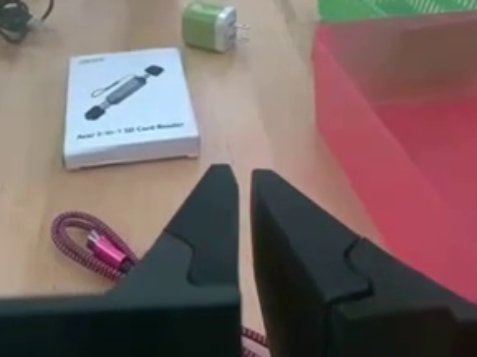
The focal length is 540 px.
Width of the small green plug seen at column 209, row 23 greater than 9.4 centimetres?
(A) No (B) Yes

A

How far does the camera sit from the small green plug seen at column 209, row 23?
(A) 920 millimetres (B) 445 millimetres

B

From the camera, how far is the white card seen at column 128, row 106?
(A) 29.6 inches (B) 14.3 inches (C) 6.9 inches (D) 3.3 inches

B

